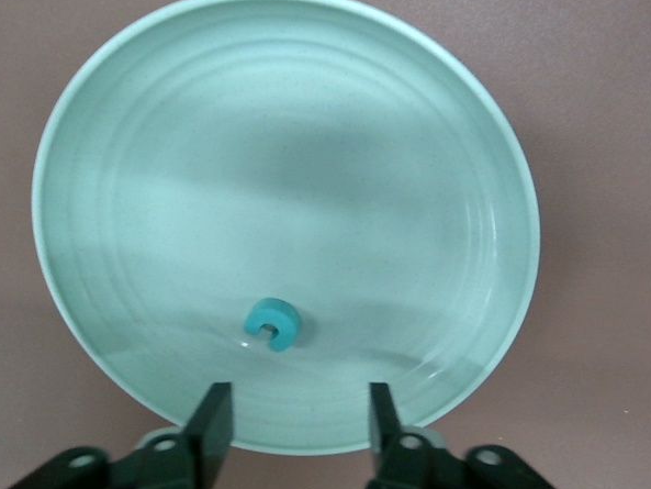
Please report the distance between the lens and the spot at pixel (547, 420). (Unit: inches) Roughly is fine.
9in.
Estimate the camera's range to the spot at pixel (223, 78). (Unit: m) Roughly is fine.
0.16m, roughly.
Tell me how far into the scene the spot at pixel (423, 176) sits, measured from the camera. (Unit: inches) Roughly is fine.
Somewhere near 7in.
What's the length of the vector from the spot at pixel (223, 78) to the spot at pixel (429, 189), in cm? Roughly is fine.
Around 9cm.
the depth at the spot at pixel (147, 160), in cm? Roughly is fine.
Roughly 18cm from the viewpoint.
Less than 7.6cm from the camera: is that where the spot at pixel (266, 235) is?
Nope
